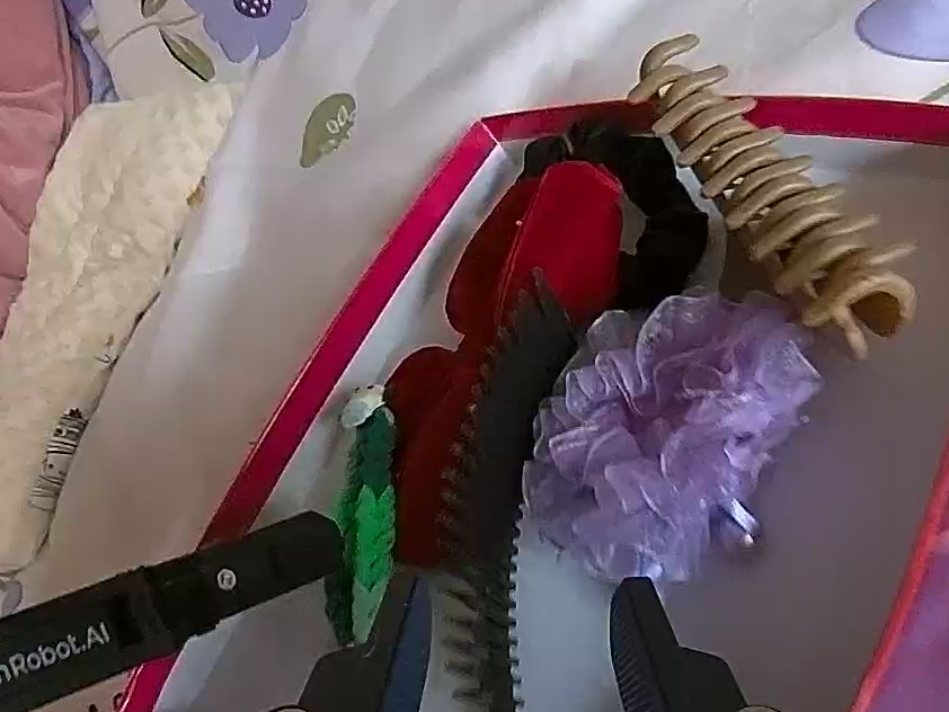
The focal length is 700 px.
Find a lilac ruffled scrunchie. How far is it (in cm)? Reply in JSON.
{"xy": [665, 421], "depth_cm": 15.3}
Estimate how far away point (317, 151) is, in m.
0.403
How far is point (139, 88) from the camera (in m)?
0.586
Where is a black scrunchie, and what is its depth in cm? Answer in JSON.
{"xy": [672, 243], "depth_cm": 20.3}
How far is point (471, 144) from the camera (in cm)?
28.0
